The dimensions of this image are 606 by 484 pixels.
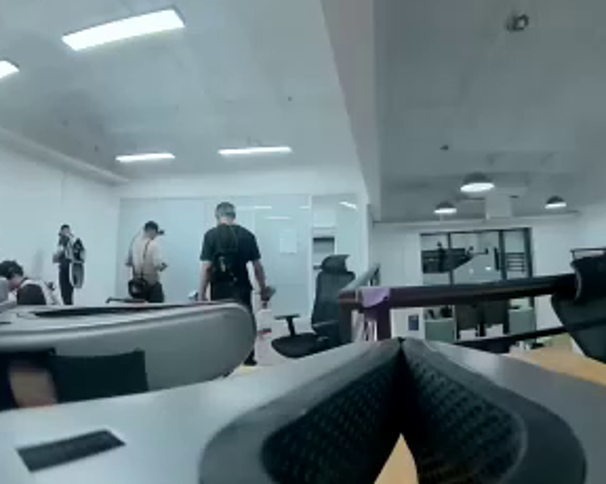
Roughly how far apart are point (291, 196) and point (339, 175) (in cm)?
94.9

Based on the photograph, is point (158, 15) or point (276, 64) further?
point (276, 64)

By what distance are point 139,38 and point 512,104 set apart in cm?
467.6

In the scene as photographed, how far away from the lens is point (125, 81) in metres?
3.997

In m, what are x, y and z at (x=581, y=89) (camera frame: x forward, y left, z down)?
(2.601, -3.377, -1.866)

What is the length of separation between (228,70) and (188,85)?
2.359ft

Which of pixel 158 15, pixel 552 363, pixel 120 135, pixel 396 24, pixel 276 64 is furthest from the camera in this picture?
pixel 120 135

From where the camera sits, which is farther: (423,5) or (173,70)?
(173,70)

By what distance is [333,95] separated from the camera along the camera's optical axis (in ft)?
13.420

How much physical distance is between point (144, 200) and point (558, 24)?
280.04 inches

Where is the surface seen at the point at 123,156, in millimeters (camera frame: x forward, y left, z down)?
(5882, 3465, -1469)

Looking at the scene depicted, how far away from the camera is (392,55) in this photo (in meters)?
2.872

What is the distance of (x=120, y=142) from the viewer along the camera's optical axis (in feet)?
19.005

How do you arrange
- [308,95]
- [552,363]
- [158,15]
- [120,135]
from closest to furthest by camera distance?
[552,363]
[158,15]
[308,95]
[120,135]

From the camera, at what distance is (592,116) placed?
302.1 centimetres

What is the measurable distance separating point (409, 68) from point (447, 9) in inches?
35.47

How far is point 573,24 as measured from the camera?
1779mm

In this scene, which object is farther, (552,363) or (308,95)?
(308,95)

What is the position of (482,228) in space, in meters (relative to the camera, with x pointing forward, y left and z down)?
(5.493, -3.461, -0.189)

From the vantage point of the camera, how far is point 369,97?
1908 millimetres

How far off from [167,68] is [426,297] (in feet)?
13.594

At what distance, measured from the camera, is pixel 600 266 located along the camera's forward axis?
2.849 ft

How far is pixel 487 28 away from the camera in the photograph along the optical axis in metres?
2.201
